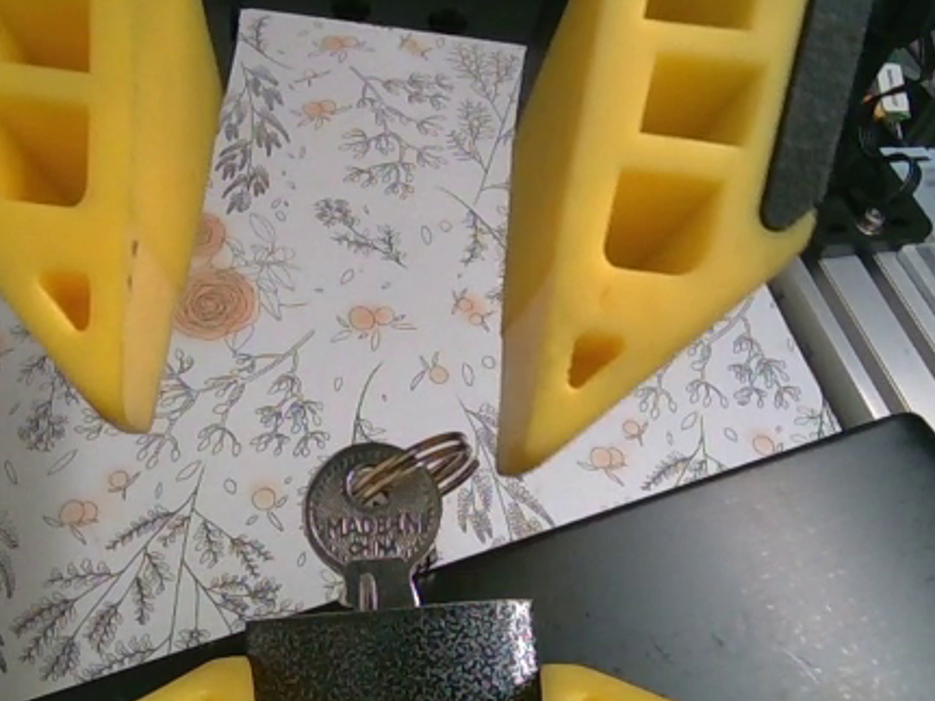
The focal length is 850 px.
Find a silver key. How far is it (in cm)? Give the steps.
Position in the image: (374, 541)
Opposite edges: (306, 526), (437, 526)
Apparent size = 437 - 306 = 131 px
True size ≈ 1.5 cm
Distance = focal length · true size / apparent size = 850 · 1.5 / 131 = 9.7 cm
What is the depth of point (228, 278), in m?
0.373
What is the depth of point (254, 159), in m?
0.415
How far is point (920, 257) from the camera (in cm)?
41.0
